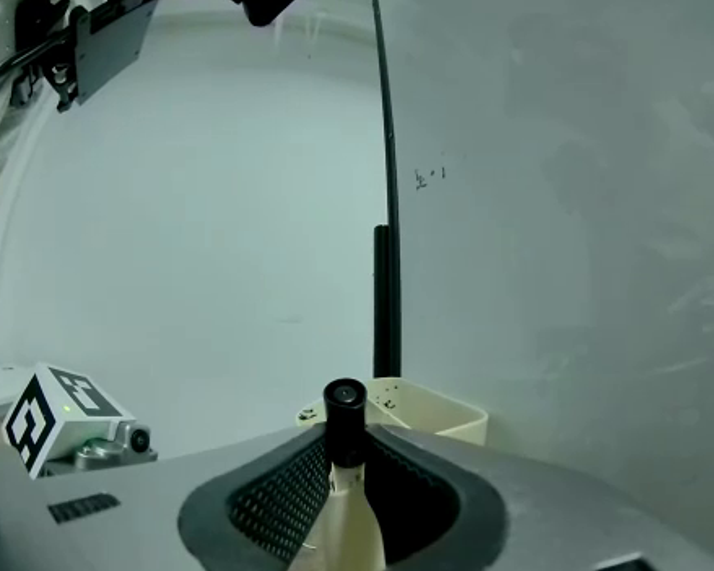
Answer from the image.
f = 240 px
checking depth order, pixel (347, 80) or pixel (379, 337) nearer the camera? pixel (379, 337)
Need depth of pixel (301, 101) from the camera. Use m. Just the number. 1.32
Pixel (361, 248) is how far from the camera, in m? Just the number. 1.34
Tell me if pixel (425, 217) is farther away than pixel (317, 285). no
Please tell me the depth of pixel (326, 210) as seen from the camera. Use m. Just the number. 1.30
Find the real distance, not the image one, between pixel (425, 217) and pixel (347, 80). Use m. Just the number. 1.86
